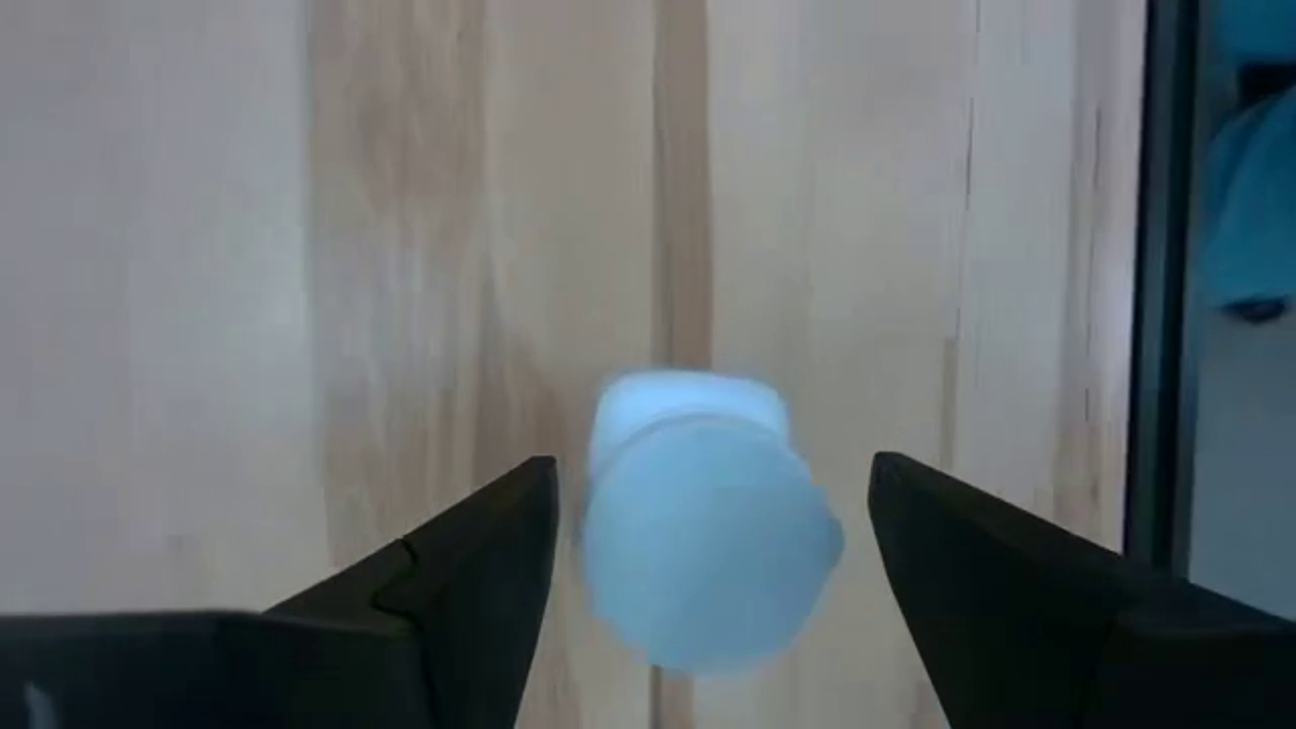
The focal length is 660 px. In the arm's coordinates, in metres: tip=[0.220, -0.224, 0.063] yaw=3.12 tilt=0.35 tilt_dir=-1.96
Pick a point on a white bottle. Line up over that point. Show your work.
White bottle: pixel (713, 529)
Going straight down, the gripper lands at: (715, 485)
Error right in the picture ≈ -0.004 m
Error up in the picture ≈ -0.002 m
Picture right, in the arm's axes = (cos(yaw), sin(yaw)) = (cos(3.12), sin(3.12)) = (-1.000, 0.022)
Picture up, in the arm's axes = (-sin(yaw), cos(yaw)) = (-0.022, -1.000)
Move = error right * picture right + error up * picture up = -0.004 * (-1.000, 0.022) + (-0.002) * (-0.022, -1.000) = (0.004, 0.002) m
New position = tip + move = (0.220, -0.224) + (0.004, 0.002) = (0.224, -0.222) m
Distance to move = sqrt(0.004^2 + 0.002^2) = 0.004 m
Lined up already (within 0.02 m)? 0.004 < 0.02, so yes
